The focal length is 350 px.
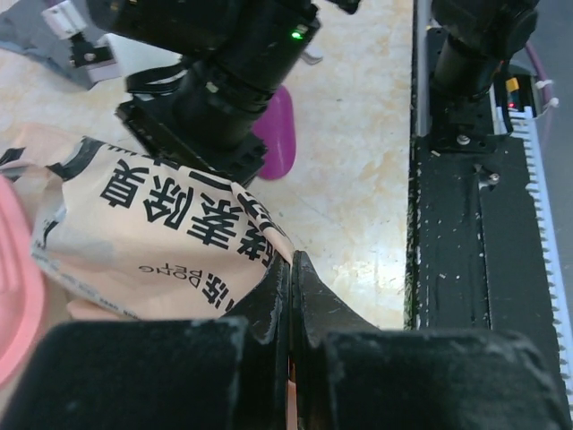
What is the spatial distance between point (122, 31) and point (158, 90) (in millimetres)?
93

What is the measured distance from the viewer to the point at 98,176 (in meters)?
0.176

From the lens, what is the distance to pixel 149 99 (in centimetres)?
23.3

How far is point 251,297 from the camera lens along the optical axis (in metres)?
0.095

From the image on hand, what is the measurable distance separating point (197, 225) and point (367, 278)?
8.16 inches

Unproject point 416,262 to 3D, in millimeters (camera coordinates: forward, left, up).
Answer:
(331, -119, -44)

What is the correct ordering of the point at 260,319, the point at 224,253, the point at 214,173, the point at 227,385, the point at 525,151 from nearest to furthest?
the point at 227,385 < the point at 260,319 < the point at 224,253 < the point at 214,173 < the point at 525,151

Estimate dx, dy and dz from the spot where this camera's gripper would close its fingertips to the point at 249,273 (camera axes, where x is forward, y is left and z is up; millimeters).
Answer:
(13, 20, -8)

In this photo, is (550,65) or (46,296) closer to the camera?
(46,296)

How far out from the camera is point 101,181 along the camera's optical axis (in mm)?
175

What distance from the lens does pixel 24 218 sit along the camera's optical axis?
0.283 m

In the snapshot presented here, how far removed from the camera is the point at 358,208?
0.360 metres

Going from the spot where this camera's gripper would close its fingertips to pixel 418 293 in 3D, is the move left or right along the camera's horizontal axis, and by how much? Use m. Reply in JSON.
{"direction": "right", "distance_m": 0.115}

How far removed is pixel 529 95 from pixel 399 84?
0.495 feet

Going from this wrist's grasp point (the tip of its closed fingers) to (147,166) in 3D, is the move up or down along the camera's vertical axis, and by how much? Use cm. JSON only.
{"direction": "up", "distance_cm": 4.4}

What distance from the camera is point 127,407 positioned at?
0.030m

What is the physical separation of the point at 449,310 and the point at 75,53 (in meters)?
0.362

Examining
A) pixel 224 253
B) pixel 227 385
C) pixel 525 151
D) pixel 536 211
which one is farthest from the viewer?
pixel 525 151

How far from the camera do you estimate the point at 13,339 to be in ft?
0.777

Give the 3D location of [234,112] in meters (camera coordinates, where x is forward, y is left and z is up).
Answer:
(0.222, 0.036, 0.066)

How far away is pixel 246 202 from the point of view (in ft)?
0.520

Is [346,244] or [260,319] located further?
[346,244]

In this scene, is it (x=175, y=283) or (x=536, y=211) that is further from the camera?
(x=536, y=211)

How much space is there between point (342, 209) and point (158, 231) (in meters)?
0.228

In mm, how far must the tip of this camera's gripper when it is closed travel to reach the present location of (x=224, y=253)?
34

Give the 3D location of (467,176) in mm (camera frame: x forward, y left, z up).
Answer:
(365, -186, 42)

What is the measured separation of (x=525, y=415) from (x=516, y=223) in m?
0.366
